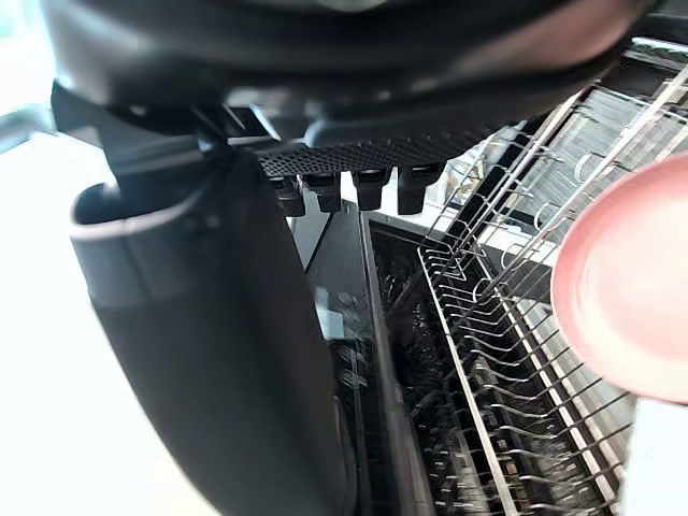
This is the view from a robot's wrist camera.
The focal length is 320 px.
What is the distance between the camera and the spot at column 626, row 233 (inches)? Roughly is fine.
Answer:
12
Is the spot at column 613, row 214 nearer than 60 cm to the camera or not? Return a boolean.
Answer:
true
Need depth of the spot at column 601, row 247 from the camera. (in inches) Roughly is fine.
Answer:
12
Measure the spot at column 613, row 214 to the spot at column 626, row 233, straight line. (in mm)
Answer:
21
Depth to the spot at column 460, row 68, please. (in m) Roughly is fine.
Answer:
0.05
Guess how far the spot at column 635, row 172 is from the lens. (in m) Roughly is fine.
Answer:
0.28
